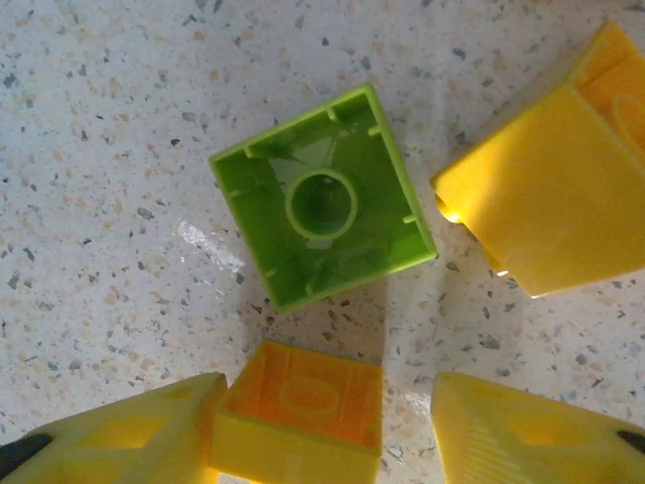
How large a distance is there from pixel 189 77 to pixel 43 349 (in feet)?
0.293

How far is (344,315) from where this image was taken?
0.319 ft

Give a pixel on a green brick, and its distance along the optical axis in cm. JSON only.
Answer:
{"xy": [323, 207], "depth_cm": 8.6}

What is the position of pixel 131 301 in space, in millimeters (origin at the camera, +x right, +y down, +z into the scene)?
(-52, 15, 106)

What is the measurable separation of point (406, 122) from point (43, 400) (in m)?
0.131

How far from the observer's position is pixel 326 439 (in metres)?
0.070

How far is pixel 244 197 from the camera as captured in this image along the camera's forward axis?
74mm

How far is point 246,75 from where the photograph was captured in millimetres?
89

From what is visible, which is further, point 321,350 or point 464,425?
point 321,350

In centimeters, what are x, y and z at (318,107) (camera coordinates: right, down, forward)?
(-0.1, -2.3, 6.6)

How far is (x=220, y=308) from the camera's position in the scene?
102 mm

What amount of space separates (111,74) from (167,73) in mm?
15

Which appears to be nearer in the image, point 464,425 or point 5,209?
point 464,425

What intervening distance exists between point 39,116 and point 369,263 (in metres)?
0.092

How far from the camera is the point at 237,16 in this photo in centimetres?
8.7

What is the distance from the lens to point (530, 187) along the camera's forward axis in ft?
0.207

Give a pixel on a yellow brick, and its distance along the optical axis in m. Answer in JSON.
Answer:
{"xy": [297, 413], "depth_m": 0.080}

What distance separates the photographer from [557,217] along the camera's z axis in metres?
0.064
